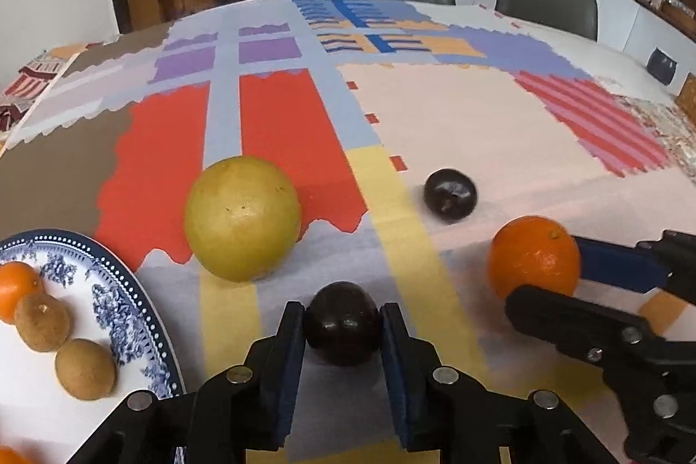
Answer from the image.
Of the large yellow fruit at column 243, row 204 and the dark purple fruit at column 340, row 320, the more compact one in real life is the dark purple fruit.
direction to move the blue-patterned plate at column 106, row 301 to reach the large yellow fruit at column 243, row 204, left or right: right
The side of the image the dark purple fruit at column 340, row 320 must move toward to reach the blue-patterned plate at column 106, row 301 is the left.
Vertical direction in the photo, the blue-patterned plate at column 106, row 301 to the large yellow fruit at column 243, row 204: up.
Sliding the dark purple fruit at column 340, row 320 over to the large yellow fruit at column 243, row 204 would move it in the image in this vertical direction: up.
